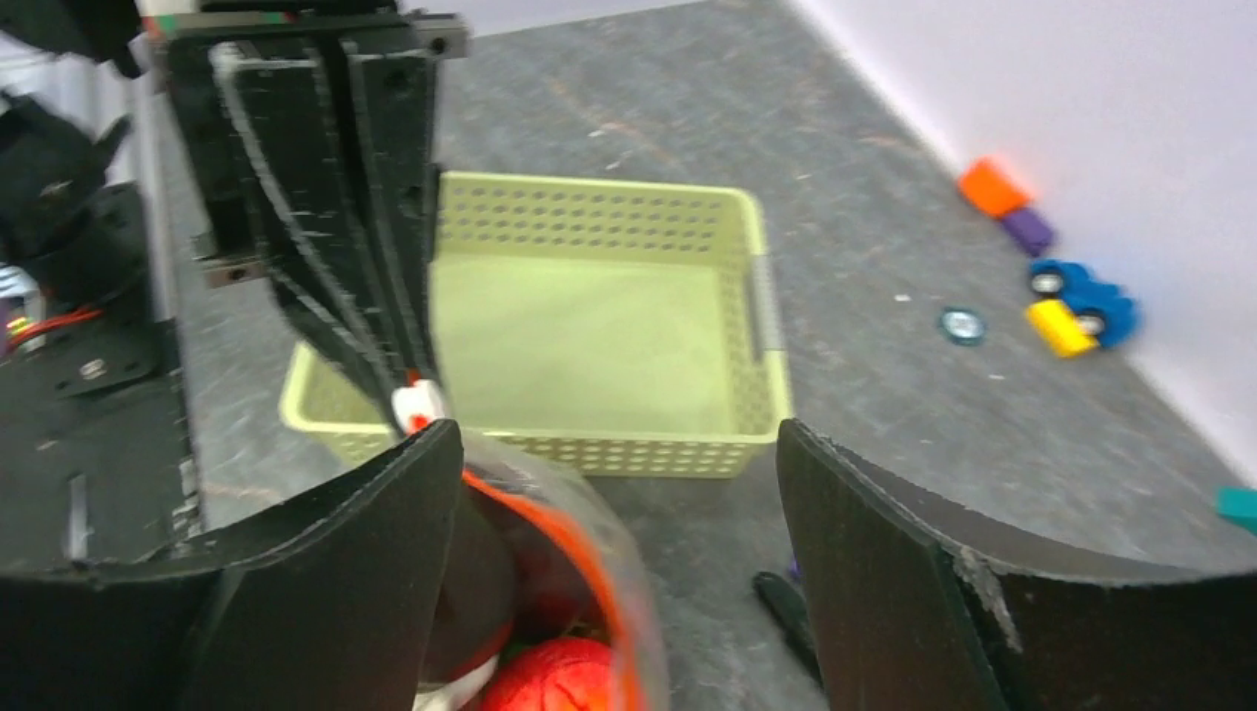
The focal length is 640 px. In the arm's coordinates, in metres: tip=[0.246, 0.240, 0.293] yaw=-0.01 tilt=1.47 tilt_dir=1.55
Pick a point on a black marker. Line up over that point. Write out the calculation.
Black marker: pixel (778, 596)
Spot straight below the gripper: (569, 641)
Offset right in the image: about 0.124 m
Offset up in the image: about 0.024 m
Image right, in the arm's axes = (cos(yaw), sin(yaw)) = (cos(-0.01), sin(-0.01)) = (1.000, -0.010)
Image up, in the arm's axes = (-sin(yaw), cos(yaw)) = (0.010, 1.000)
Move = offset right * image right + offset up * image up = 0.124 * (1.000, -0.010) + 0.024 * (0.010, 1.000) = (0.124, 0.023) m
Goal = tip + move = (0.246, 0.240) + (0.124, 0.023) = (0.370, 0.263) m
Distance to move = sqrt(0.124^2 + 0.023^2) = 0.126 m
Lined up to begin with (within 0.02 m)? 0.126 >= 0.02, so no
